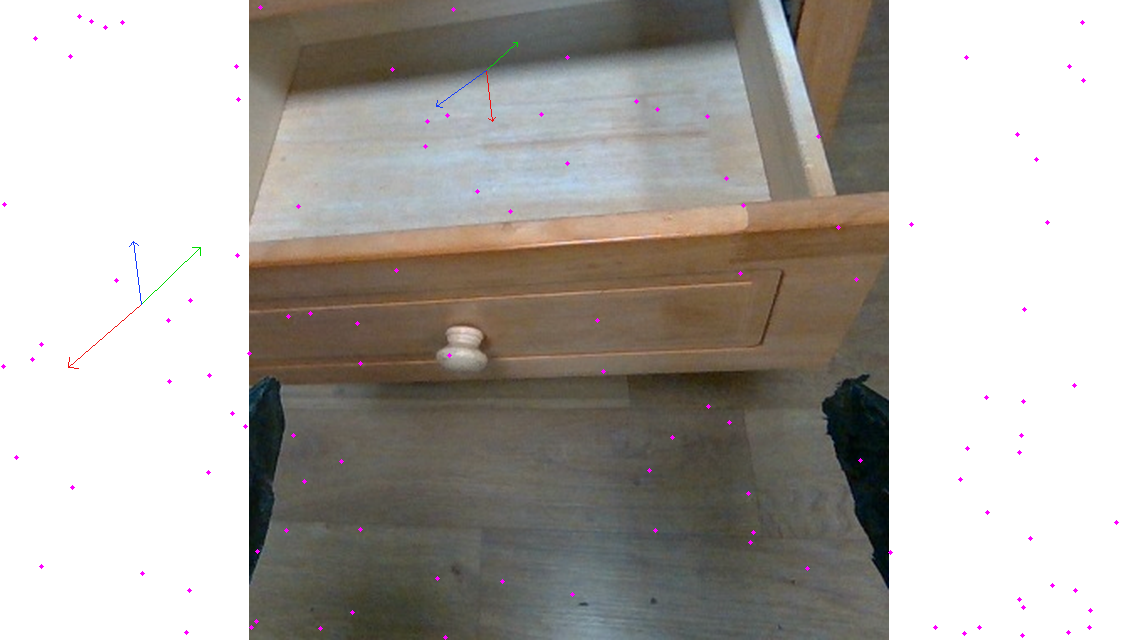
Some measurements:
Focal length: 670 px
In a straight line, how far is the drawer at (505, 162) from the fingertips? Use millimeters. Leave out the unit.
342
